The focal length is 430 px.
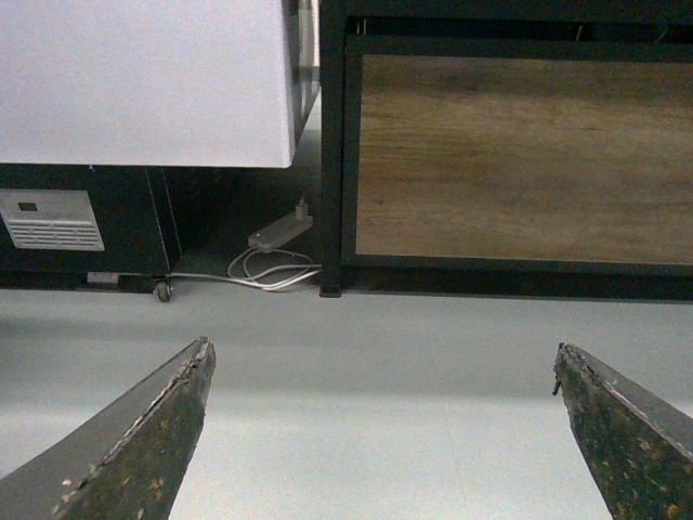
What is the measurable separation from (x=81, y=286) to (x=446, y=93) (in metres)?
0.919

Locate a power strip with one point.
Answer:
(279,230)

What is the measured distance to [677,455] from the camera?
2.65 inches

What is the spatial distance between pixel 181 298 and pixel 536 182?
0.815 meters

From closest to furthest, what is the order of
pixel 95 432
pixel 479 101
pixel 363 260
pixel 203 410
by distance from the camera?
pixel 95 432, pixel 203 410, pixel 479 101, pixel 363 260

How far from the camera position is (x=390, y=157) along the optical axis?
0.834 metres

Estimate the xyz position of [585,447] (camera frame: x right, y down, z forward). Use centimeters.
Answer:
(5.0, 3.8, 8.9)

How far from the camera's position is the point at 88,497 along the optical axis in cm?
5.9

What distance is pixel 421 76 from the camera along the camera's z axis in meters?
0.756

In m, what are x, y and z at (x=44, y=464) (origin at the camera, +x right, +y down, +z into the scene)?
(-0.043, 0.029, 0.062)

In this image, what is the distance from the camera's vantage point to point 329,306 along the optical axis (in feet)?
3.249

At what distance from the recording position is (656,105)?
0.777m

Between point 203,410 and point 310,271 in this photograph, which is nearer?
point 203,410

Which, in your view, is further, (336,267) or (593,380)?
(336,267)

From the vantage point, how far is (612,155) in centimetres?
82.3

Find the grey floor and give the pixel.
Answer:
(357, 337)

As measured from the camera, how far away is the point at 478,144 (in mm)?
816
